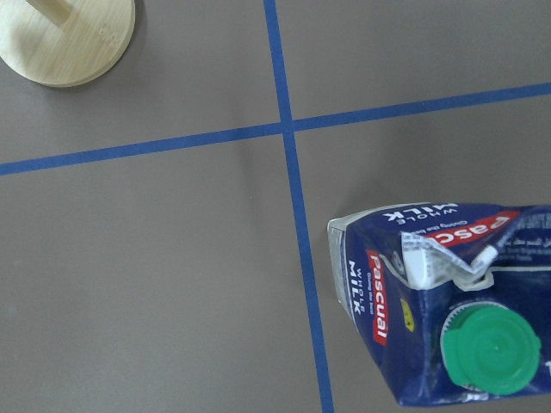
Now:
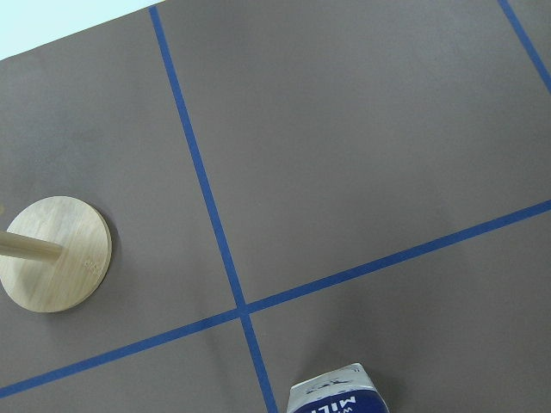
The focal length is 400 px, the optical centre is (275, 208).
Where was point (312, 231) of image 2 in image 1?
[389, 46]
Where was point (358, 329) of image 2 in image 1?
[419, 170]
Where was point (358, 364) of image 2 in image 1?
hidden
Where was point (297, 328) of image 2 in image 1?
[348, 157]
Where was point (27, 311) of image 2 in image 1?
[21, 80]
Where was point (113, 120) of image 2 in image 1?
out of view
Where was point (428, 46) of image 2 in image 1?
out of view
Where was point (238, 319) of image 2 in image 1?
[280, 135]
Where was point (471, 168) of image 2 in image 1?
out of view
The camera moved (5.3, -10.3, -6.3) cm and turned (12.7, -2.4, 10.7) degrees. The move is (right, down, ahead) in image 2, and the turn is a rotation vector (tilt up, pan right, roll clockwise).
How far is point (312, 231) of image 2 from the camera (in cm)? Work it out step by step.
In image 1: (389, 46)
Lens distortion: small
With the camera's turn undone = (389, 46) rotated by (-12.7, 2.4, -10.7) degrees = (377, 122)
Disparity in y = 122 - 231 = -109 px
Pixels from centre = 122 - 208 = -86 px
Depth = (focal length * move down - pixels from centre * move ahead) / disparity = (400 * (-10.3) - (-86) * (-6.3)) / (-109) = (-4120 - 541.8) / (-109) = -4661.8 / (-109) = 42.8 cm
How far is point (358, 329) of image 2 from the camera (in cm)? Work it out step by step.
In image 1: (419, 170)
Lens distortion: small
With the camera's turn undone = (419, 170) rotated by (-12.7, 2.4, -10.7) degrees = (436, 231)
Disparity in y = 231 - 329 = -98 px
Pixels from centre = 231 - 208 = 23 px
Depth = (focal length * move down - pixels from centre * move ahead) / disparity = (400 * (-10.3) - 23 * (-6.3)) / (-98) = (-4120 - (-144.9)) / (-98) = -3975.1 / (-98) = 40.6 cm
